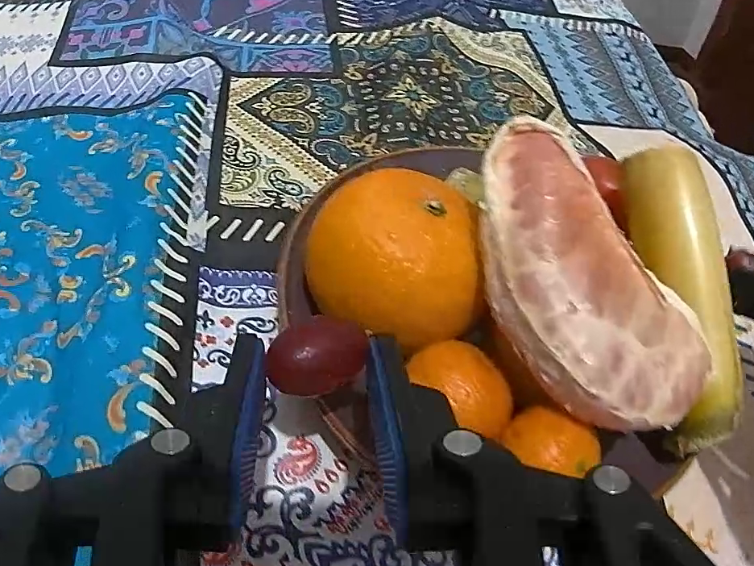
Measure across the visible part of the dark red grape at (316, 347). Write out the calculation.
True size ≈ 2.1 cm
Edges: (316, 315), (316, 396)
Size in the image = 396 - 315 = 81 px
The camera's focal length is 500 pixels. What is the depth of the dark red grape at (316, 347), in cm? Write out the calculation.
Depth = focal length * true size / size in the image = 500 * 2.1 / 81 = 13.0 cm
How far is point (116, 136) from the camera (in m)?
0.250
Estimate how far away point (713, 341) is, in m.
0.125
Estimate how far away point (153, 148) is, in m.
0.228
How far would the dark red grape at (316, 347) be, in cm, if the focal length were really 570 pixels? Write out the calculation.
Depth = focal length * true size / size in the image = 570 * 2.1 / 81 = 14.8 cm
